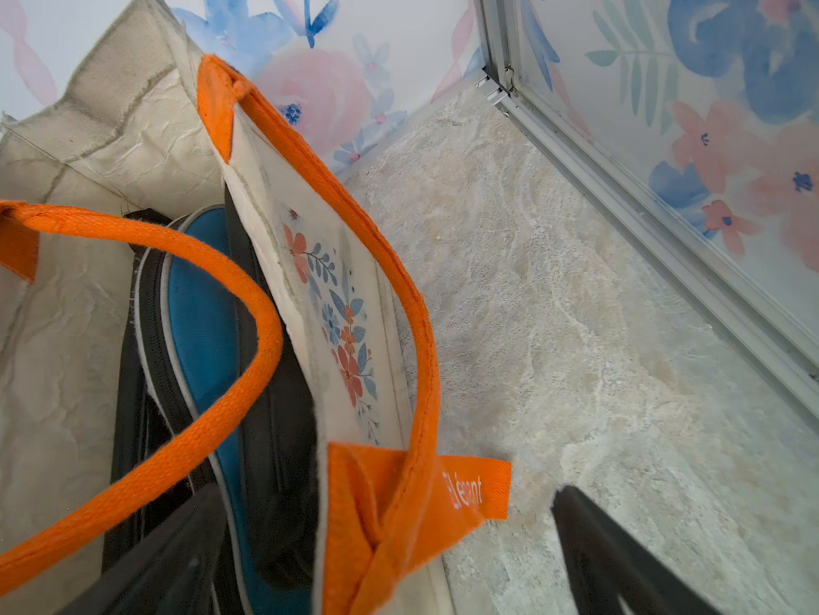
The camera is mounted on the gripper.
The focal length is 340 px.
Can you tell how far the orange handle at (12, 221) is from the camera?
0.201 m

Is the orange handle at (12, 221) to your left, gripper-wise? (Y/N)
Y

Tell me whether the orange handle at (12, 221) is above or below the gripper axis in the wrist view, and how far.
0.040 m up

